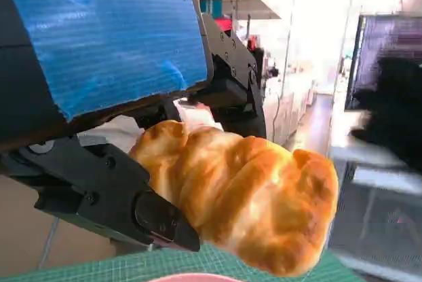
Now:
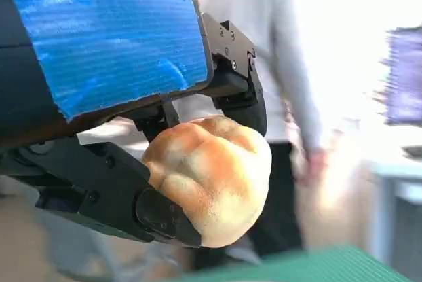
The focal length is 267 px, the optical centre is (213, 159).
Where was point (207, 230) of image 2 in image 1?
moved
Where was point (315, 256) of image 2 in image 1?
hidden
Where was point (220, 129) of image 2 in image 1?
moved
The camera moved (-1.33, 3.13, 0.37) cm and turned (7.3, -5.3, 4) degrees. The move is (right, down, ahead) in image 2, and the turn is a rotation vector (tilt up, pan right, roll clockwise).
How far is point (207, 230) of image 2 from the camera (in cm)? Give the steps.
Match in image 1: it moved, so can't triangulate
Estimated depth ~ 12.4 cm
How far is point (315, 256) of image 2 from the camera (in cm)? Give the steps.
Match in image 1: hidden, so can't triangulate
Estimated depth ~ 46.9 cm
